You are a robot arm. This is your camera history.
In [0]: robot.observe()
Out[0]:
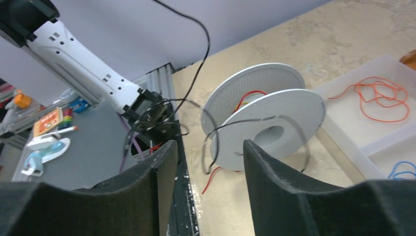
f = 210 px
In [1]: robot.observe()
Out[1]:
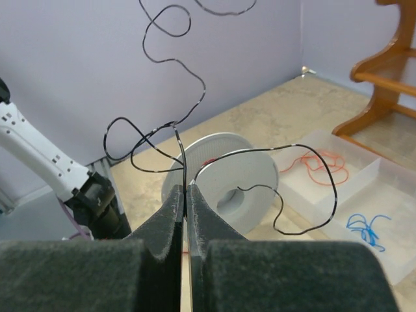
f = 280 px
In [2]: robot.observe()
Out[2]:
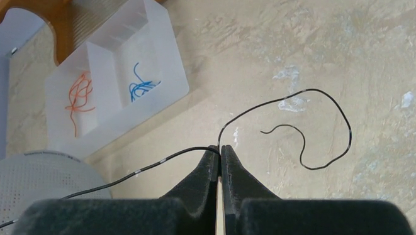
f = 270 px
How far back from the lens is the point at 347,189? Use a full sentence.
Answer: Along the camera's viewing axis, the point at 347,189 is 10.4 inches out.
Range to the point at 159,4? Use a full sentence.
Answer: From the lens, the point at 159,4 is about 17.7 inches away.
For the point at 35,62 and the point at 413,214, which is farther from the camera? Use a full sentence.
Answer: Of the pair the point at 35,62 and the point at 413,214, the one farther out is the point at 35,62.
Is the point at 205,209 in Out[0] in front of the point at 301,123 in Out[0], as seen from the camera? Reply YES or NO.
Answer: NO.
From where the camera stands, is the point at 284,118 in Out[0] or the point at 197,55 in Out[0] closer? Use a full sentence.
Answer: Of the point at 284,118 in Out[0] and the point at 197,55 in Out[0], the one in front from the camera's view is the point at 284,118 in Out[0].
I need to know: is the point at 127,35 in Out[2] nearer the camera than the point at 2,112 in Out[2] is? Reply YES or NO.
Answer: YES.
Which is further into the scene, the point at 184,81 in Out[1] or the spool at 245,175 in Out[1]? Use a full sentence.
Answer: Of the pair the point at 184,81 in Out[1] and the spool at 245,175 in Out[1], the one farther out is the point at 184,81 in Out[1].
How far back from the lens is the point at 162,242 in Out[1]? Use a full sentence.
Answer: The point at 162,242 in Out[1] has a depth from the camera of 2.9 inches.
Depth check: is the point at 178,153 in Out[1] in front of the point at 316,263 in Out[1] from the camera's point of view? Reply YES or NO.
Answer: NO.
